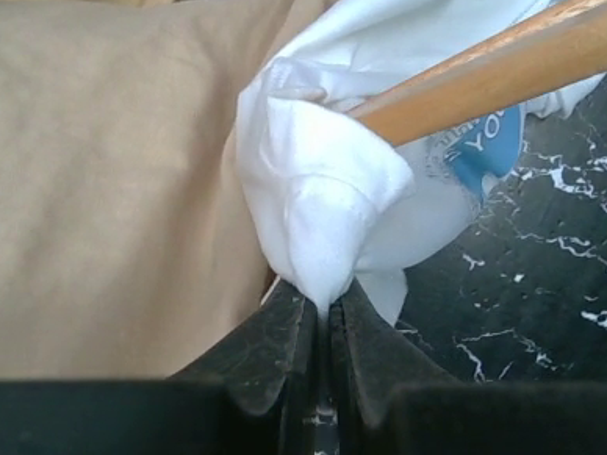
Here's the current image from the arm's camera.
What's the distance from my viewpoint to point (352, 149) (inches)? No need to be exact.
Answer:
5in
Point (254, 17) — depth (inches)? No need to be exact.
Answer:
13in
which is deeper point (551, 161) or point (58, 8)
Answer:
Point (551, 161)
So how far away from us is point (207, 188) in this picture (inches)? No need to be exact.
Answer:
10in
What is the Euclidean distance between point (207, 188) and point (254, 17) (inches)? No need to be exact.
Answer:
5in
